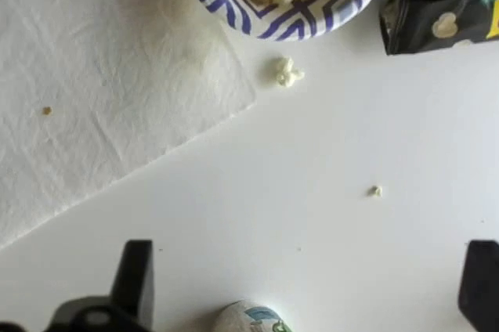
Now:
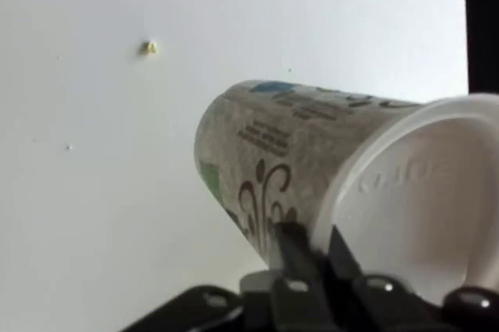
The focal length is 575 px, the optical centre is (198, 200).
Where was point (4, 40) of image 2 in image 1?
[283, 176]
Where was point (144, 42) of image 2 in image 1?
[373, 186]
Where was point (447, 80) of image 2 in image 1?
out of view
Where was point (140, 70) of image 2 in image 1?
[367, 205]
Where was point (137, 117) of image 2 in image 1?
[359, 238]
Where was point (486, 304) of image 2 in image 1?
on the gripper
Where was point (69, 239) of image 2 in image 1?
[287, 314]
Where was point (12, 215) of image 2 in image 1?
[255, 290]
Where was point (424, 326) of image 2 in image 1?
on the gripper
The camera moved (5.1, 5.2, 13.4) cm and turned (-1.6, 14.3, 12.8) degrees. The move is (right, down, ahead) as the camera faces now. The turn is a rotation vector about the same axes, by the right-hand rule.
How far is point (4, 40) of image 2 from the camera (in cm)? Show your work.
In image 1: (283, 176)
Lens distortion: small
Corrected for the turn = (283, 176) rotated by (1.6, -14.3, -12.8) degrees = (131, 158)
Disparity in x = 131 - 4 = 127 px
Pixels from centre = 131 - 198 = -67 px
Depth = (focal length * move right - pixels from centre * move ahead) / disparity = (575 * 5.1 - (-67) * 13.4) / 127 = (2932.5 - (-897.8)) / 127 = 3830.3 / 127 = 30.2 cm
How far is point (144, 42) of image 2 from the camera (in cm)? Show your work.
In image 1: (373, 186)
Lens distortion: small
Corrected for the turn = (373, 186) rotated by (1.6, -14.3, -12.8) degrees = (217, 150)
Disparity in y = 150 - 42 = 108 px
Pixels from centre = 150 - 200 = -50 px
Depth = (focal length * move down - pixels from centre * move ahead) / disparity = (575 * 5.2 - (-50) * 13.4) / 108 = (2990 - (-670)) / 108 = 3660 / 108 = 33.9 cm
